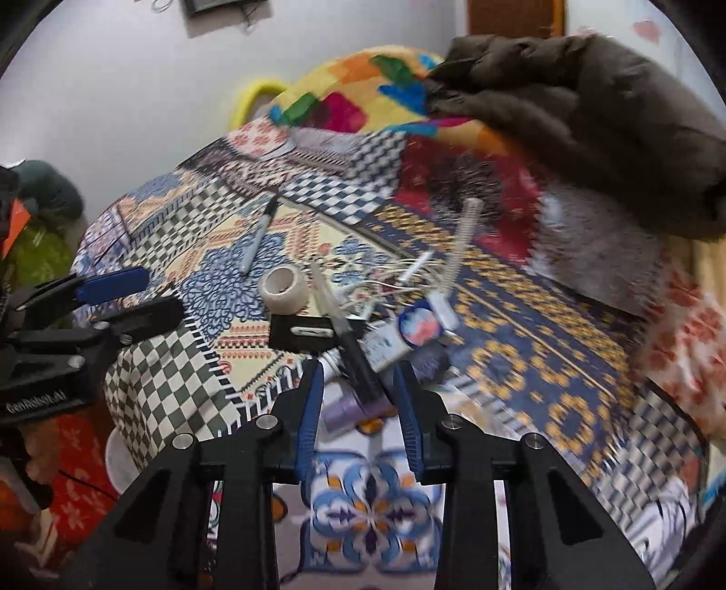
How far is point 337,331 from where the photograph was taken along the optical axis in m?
0.204

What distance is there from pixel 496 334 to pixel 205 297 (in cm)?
27.9

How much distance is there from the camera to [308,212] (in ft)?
1.071

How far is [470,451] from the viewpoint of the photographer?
0.063m

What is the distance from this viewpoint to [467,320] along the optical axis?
0.697 ft

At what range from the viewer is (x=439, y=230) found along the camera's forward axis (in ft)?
0.904

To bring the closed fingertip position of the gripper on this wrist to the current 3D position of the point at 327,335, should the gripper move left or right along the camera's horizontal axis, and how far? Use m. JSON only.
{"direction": "left", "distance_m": 0.021}

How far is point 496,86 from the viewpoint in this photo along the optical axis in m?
0.277

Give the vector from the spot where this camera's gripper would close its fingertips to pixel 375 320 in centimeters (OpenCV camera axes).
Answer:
(1.5, -2.0, 9.3)

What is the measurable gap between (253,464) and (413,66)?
88.1cm

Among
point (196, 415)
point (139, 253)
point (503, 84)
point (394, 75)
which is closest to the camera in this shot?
point (196, 415)

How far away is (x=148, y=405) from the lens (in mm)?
198

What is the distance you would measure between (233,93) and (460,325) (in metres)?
1.317

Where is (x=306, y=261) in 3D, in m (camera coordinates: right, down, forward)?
(-0.047, -0.039, 0.275)

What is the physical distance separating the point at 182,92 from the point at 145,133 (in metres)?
0.225

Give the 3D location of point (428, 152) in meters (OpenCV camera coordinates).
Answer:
(0.103, -0.204, 0.341)

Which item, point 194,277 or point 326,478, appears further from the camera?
point 194,277

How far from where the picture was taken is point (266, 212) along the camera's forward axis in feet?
1.111

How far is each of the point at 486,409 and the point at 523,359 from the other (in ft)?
0.170

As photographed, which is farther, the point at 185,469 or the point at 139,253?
the point at 139,253

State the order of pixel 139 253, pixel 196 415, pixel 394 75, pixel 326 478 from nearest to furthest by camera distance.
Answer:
pixel 326 478
pixel 196 415
pixel 139 253
pixel 394 75

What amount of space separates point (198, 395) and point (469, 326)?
0.232 m

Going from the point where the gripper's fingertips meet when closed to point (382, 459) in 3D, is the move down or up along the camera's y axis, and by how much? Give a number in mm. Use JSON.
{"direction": "down", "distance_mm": 68}

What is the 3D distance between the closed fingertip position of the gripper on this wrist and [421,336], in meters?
0.074

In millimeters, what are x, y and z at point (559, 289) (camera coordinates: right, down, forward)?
(230, -12, 252)

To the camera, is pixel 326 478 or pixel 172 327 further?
pixel 326 478

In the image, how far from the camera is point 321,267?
0.873 ft
